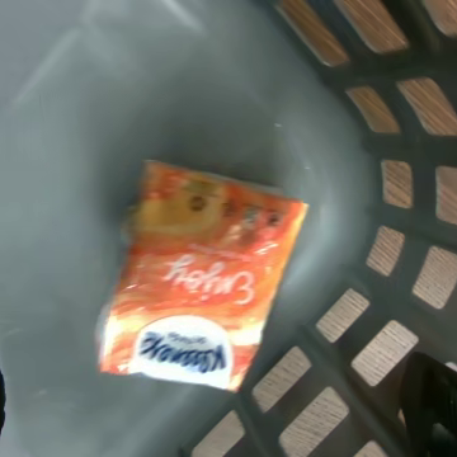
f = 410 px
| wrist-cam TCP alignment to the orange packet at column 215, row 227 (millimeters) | right 5, up 16 |
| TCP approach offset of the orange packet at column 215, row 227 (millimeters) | 45 |
